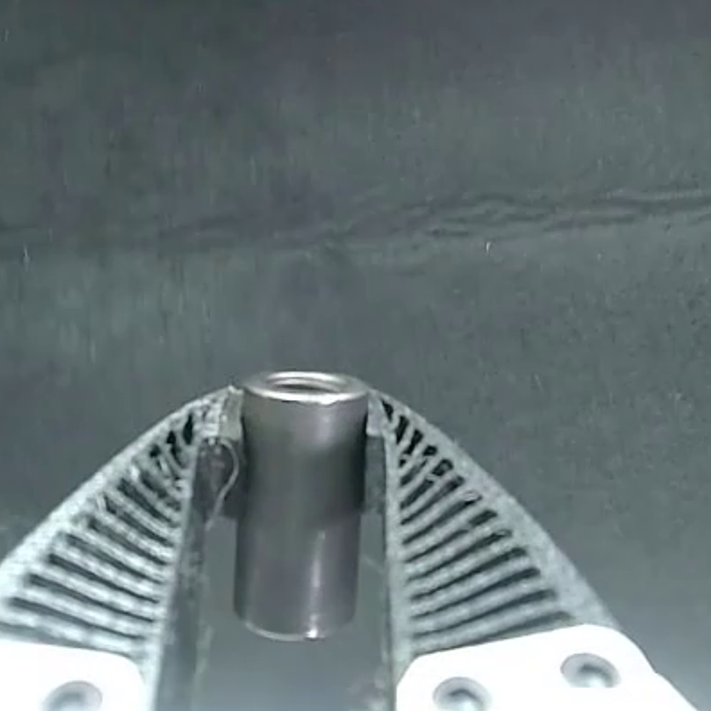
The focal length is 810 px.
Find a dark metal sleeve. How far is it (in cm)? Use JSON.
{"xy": [302, 417], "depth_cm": 11.9}
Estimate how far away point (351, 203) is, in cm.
32.2
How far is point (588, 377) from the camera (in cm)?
32.0
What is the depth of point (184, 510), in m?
0.10
